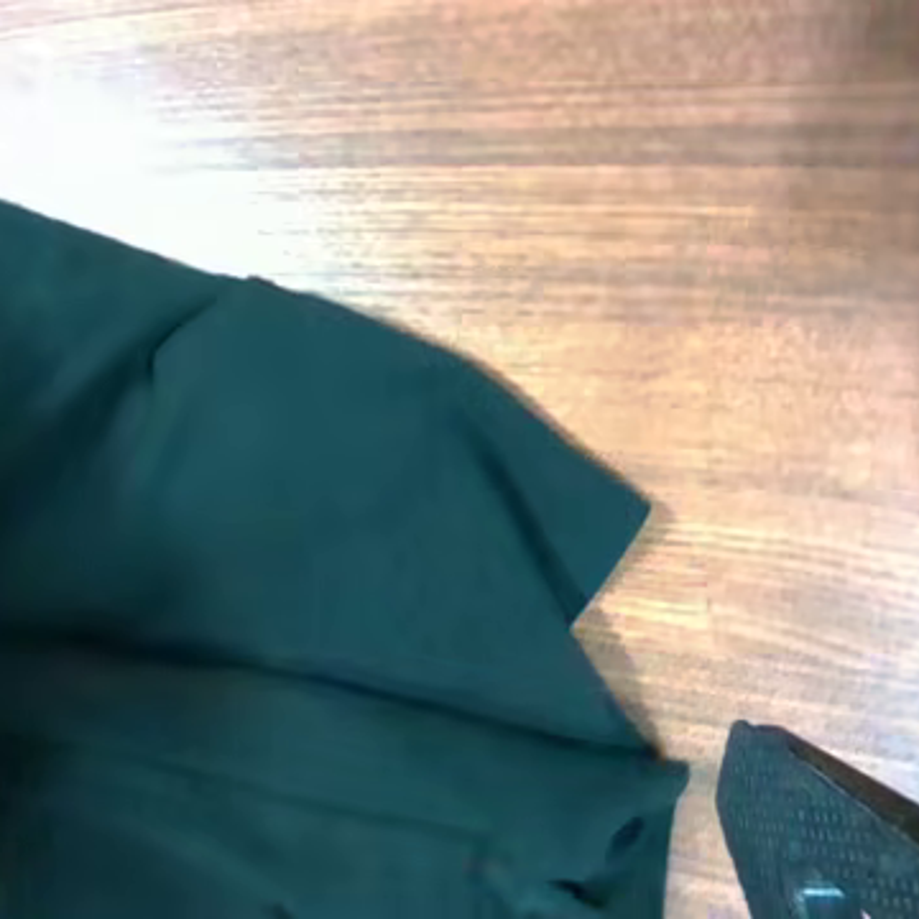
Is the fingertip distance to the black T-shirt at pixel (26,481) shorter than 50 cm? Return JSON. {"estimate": true}
